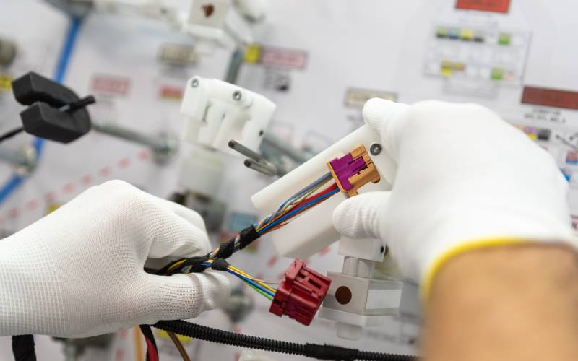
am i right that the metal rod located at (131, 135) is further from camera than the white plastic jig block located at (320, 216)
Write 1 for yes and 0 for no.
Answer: 1
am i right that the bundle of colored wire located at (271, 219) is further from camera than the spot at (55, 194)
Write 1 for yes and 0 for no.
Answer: 0
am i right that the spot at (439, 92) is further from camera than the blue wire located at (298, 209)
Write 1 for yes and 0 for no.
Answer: 1
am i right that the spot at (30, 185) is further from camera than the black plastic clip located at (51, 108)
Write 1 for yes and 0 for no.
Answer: 1
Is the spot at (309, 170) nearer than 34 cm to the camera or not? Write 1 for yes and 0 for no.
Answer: 0
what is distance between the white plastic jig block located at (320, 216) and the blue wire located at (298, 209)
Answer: Around 1.8 cm
